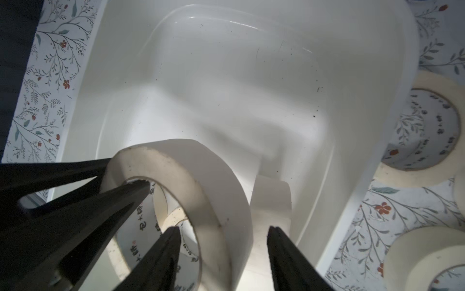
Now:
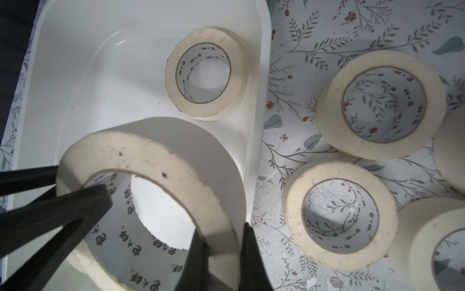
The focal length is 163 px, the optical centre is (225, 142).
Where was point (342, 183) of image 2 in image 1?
hidden
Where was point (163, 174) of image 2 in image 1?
moved
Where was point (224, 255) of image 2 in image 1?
moved
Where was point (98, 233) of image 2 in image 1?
moved
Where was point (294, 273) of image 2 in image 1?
hidden
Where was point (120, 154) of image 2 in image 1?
moved
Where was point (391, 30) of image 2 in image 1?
[436, 45]
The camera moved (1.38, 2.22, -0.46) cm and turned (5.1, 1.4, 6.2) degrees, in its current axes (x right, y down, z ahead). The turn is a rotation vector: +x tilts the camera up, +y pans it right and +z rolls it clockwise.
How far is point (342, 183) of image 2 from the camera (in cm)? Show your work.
Same point in image 1: hidden, so can't triangulate
Depth ≈ 22.2 cm
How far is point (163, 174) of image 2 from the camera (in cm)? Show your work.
Same point in image 1: it moved, so can't triangulate
Depth ≈ 7.0 cm
